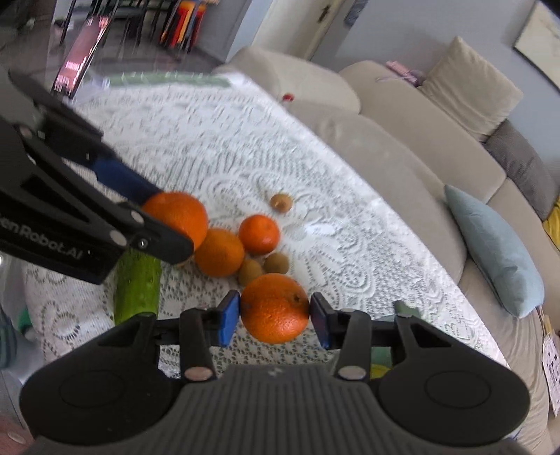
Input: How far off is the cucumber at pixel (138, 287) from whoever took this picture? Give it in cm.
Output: 16.7
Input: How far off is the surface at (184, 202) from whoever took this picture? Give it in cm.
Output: 14.7
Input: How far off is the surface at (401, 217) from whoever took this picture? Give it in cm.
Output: 51.8
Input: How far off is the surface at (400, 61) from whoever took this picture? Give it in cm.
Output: 111.5
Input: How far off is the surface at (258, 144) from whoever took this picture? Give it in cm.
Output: 44.6
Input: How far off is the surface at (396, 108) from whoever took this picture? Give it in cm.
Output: 105.9
